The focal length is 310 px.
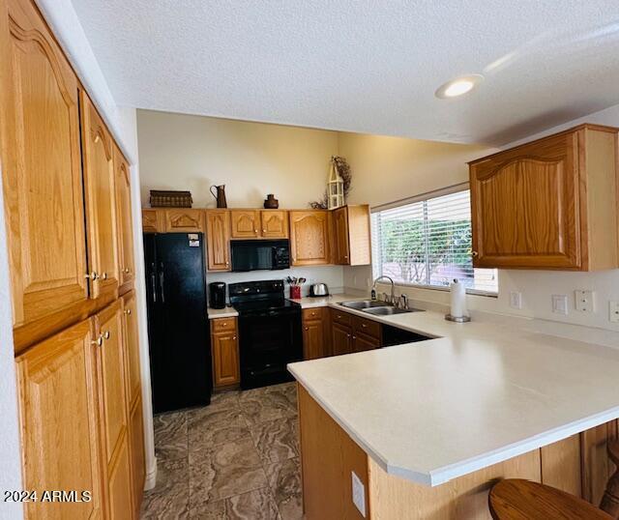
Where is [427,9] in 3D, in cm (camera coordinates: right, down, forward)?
(34, -72, 89)

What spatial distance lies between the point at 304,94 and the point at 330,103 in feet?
0.53

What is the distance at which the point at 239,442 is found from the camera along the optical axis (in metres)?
2.41

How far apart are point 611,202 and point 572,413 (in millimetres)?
1155

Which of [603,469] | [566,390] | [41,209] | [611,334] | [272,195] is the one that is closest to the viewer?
[41,209]

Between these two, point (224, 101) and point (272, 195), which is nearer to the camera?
point (224, 101)

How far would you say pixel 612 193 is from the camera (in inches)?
61.6

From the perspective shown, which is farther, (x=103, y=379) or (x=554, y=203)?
(x=554, y=203)

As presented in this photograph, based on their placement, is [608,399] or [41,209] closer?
[41,209]

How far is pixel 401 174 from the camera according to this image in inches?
129

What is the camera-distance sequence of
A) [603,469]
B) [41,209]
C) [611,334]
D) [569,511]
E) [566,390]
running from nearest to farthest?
[41,209] → [569,511] → [566,390] → [603,469] → [611,334]

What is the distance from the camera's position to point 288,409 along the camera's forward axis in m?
2.90

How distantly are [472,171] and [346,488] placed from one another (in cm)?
190

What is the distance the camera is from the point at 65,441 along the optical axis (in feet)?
2.38

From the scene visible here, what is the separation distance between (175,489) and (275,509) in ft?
2.18

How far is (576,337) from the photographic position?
1811 mm

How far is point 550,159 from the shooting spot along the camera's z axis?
1.57 meters

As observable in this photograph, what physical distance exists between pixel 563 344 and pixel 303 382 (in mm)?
1509

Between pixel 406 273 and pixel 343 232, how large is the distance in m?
0.94

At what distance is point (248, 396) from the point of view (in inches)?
126

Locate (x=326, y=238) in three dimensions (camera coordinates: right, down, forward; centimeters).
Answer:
(22, -29, 412)

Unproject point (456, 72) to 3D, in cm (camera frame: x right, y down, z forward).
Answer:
(59, -75, 124)

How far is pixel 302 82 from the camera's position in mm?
1275
